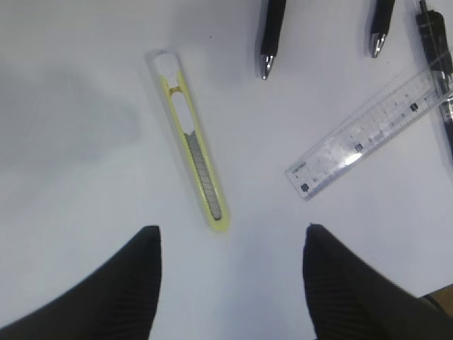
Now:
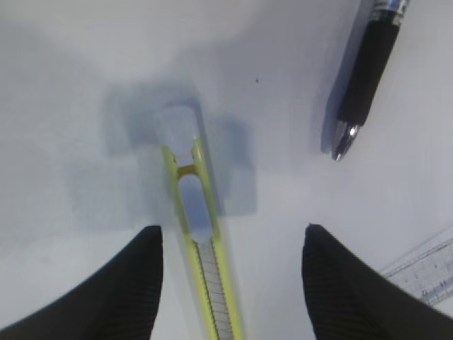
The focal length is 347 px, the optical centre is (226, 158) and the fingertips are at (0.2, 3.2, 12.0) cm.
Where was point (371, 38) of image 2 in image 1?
[271, 3]
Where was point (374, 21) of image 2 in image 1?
out of view
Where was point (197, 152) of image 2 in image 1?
[180, 78]
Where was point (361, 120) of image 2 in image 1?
[273, 52]
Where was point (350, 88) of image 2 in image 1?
[264, 34]
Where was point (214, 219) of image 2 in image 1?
[195, 119]
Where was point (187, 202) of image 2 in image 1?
[177, 108]
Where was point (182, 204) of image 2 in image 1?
[174, 110]
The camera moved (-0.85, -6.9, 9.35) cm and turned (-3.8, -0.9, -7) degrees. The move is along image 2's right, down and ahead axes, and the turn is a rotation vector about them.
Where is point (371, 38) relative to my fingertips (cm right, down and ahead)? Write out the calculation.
Same point in image 1: (271, 3)
Lens distortion: small
Without the rotation = (271, 3) rotated by (3.8, 0.9, 7) degrees = (299, -19)
Shift in x = 299 - 371 = -72 px
Pixels from centre = 299 - 226 = 73 px
Depth = (focal length * move right - pixels from centre * move ahead) / shift = (347 * (-0.85) - 73 * 9.35) / (-72) = (-294.95 - 682.55) / (-72) = -977.5 / (-72) = 13.6 cm
Right of the camera = (x - centre x) * depth / focal length = (371 - 226) * 13.6 / 347 = 5.7 cm
Down from the camera = (y - centre y) * depth / focal length = (38 - 158) * 13.6 / 347 = -4.7 cm
From the fingertips = (right, down, depth) - fingertips = (5.7, -4.7, 13.6) - (0.2, 3.2, 12.0) = (5.5, -7.9, 1.6) cm
If I closed now, would that point be between the fingertips? no
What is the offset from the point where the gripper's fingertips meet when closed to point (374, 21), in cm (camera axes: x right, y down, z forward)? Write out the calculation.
Same point in image 1: out of view, so can't triangulate
Depth by eye ~ 13.1 cm
Right of the camera = (x - centre x) * depth / focal length = (374 - 226) * 13.1 / 347 = 5.6 cm
Down from the camera = (y - centre y) * depth / focal length = (21 - 158) * 13.1 / 347 = -5.2 cm
From the fingertips = (right, down, depth) - fingertips = (5.6, -5.2, 13.1) - (0.2, 3.2, 12.0) = (5.4, -8.4, 1.1) cm
If I closed now, would that point be between the fingertips? no
